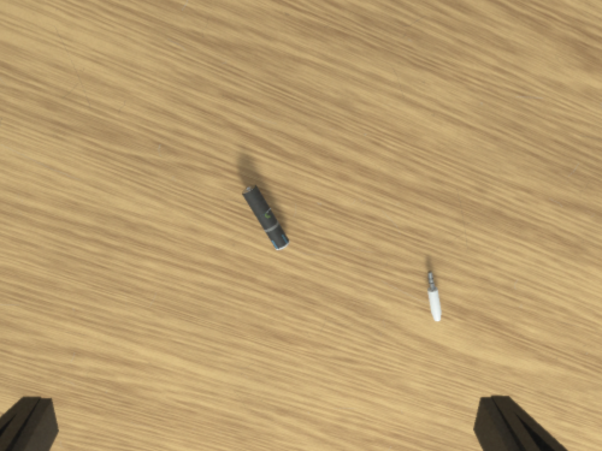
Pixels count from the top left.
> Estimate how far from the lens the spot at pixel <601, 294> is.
35.8 cm
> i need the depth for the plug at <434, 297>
34.2 cm
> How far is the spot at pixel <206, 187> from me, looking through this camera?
30.5 cm
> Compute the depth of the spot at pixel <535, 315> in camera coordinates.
36.2 cm
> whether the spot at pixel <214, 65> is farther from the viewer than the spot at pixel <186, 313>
nope
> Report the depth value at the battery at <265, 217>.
30.5 cm
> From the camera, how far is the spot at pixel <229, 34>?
26.9 cm
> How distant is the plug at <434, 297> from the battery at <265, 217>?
12.9 cm
